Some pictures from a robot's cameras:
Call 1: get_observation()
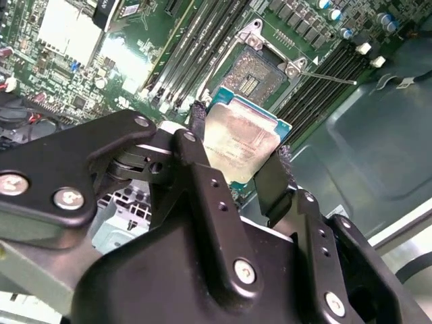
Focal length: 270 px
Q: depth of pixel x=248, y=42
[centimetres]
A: The camera is 23.7 cm from pixel x=248, y=42.
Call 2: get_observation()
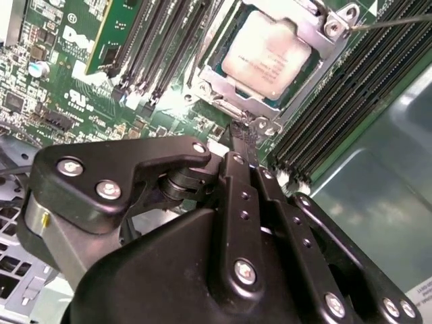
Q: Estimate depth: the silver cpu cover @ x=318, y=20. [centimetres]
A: Its depth is about 15.2 cm.
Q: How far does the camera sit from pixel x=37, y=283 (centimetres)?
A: Maybe 19.1 cm.
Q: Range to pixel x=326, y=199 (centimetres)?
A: 19.6 cm or so.
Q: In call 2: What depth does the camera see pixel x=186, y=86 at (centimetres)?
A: It's about 17.5 cm away.
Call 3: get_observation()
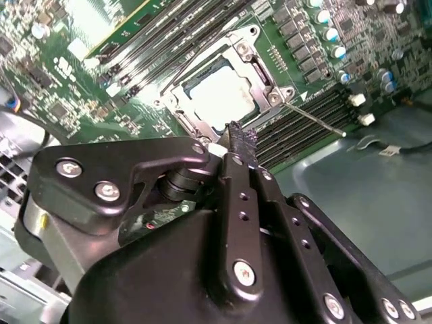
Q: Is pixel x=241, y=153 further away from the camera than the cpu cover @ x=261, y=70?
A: No
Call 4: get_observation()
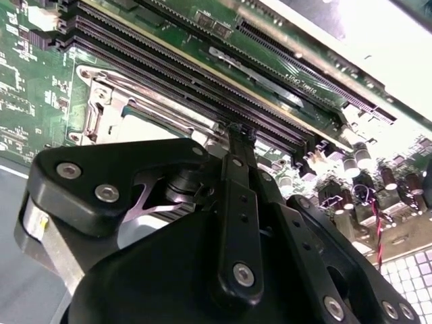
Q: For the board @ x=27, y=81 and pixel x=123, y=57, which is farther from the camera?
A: That's the board @ x=27, y=81.
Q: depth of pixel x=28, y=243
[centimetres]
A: Estimated at 7.8 cm.
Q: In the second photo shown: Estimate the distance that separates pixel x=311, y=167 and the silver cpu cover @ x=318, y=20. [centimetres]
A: Around 10.0 cm, point to point.
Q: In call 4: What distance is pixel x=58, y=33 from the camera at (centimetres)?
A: Its depth is about 12.1 cm.
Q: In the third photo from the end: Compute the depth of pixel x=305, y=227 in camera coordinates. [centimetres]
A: Roughly 9.3 cm.
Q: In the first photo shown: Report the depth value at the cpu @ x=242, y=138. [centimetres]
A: Roughly 14.3 cm from the viewpoint.
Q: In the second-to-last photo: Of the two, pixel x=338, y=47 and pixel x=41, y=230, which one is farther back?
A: Pixel x=338, y=47 is the farther one.
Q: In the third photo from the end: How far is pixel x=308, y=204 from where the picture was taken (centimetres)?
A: The depth is 11.8 cm.
